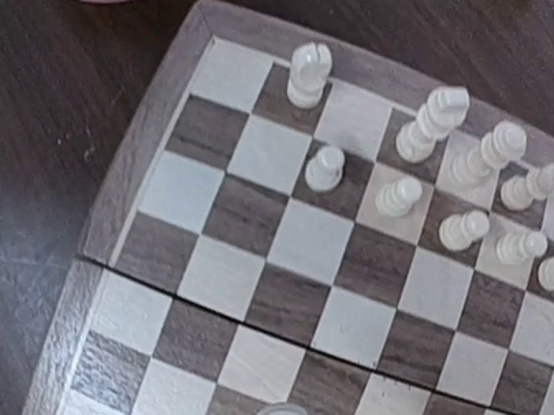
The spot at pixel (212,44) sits 8.6 in from the camera.
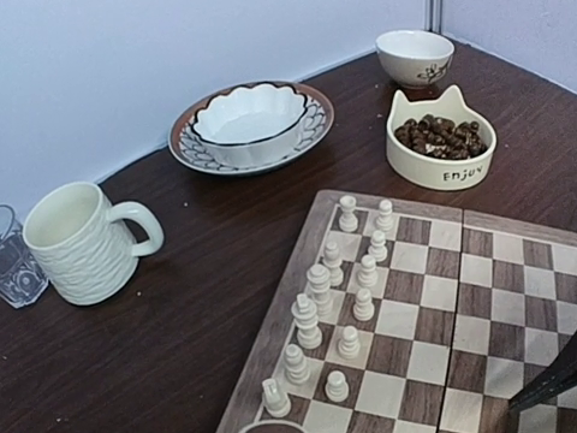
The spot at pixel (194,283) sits 14.6 in from the camera.
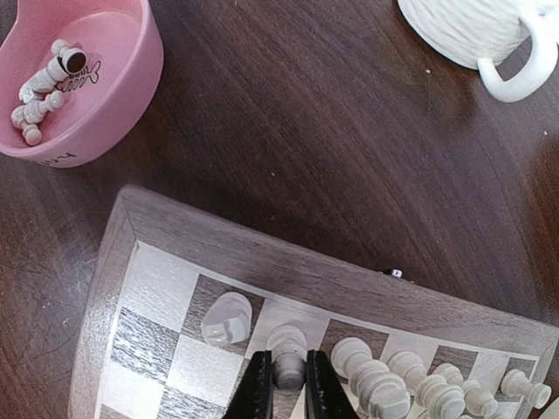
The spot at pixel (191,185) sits 6.0 in from the camera.
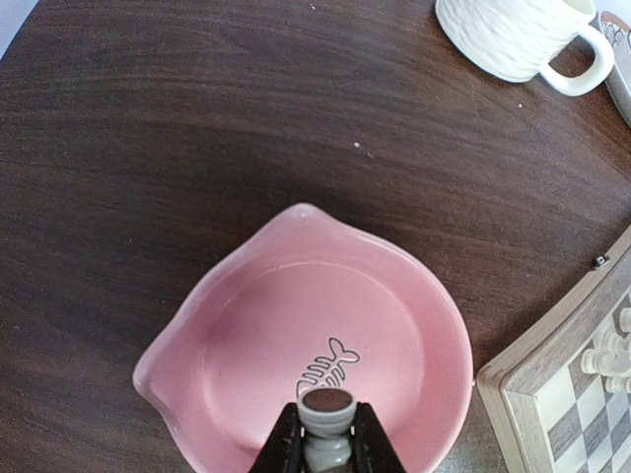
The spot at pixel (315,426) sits 3.0 in from the camera.
